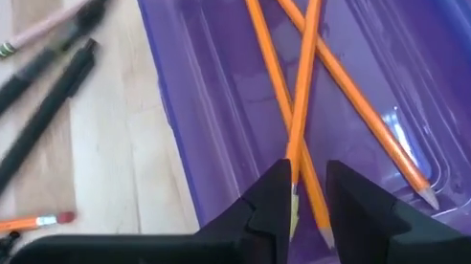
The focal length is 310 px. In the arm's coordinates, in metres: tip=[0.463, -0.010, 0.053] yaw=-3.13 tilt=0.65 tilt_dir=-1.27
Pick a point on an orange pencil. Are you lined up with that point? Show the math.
Orange pencil: at (380, 130)
Going straight down, the gripper lands at: (321, 179)
Error right in the image ≈ 0.031 m
Error up in the image ≈ 0.025 m
Image right, in the arm's axes = (cos(yaw), sin(yaw)) = (cos(-3.13), sin(-3.13)) = (-1.000, -0.012)
Image up, in the arm's axes = (-sin(yaw), cos(yaw)) = (0.012, -1.000)
Move = error right * image right + error up * image up = 0.031 * (-1.000, -0.012) + 0.025 * (0.012, -1.000) = (-0.031, -0.025) m
Goal = tip + move = (0.463, -0.010) + (-0.031, -0.025) = (0.432, -0.035) m
Distance to move = sqrt((-0.031)^2 + (-0.025)^2) = 0.040 m
Lined up (within 0.02 m)? 0.040 >= 0.02, so no
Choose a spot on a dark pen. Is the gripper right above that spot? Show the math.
Dark pen: at (84, 21)
Going straight down, the gripper lands at: (321, 179)
Error right in the image ≈ -0.165 m
Error up in the image ≈ 0.113 m
Image right, in the arm's axes = (cos(yaw), sin(yaw)) = (cos(-3.13), sin(-3.13)) = (-1.000, -0.012)
Image up, in the arm's axes = (-sin(yaw), cos(yaw)) = (0.012, -1.000)
Move = error right * image right + error up * image up = -0.165 * (-1.000, -0.012) + 0.113 * (0.012, -1.000) = (0.166, -0.111) m
Goal = tip + move = (0.463, -0.010) + (0.166, -0.111) = (0.629, -0.121) m
Distance to move = sqrt(0.166^2 + (-0.111)^2) = 0.200 m
Lined up (within 0.02 m)? 0.200 >= 0.02, so no
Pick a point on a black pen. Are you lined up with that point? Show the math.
Black pen: at (63, 90)
Going straight down, the gripper lands at: (321, 179)
Error right in the image ≈ -0.173 m
Error up in the image ≈ 0.062 m
Image right, in the arm's axes = (cos(yaw), sin(yaw)) = (cos(-3.13), sin(-3.13)) = (-1.000, -0.012)
Image up, in the arm's axes = (-sin(yaw), cos(yaw)) = (0.012, -1.000)
Move = error right * image right + error up * image up = -0.173 * (-1.000, -0.012) + 0.062 * (0.012, -1.000) = (0.174, -0.060) m
Goal = tip + move = (0.463, -0.010) + (0.174, -0.060) = (0.637, -0.070) m
Distance to move = sqrt(0.174^2 + (-0.060)^2) = 0.184 m
Lined up (within 0.02 m)? 0.184 >= 0.02, so no
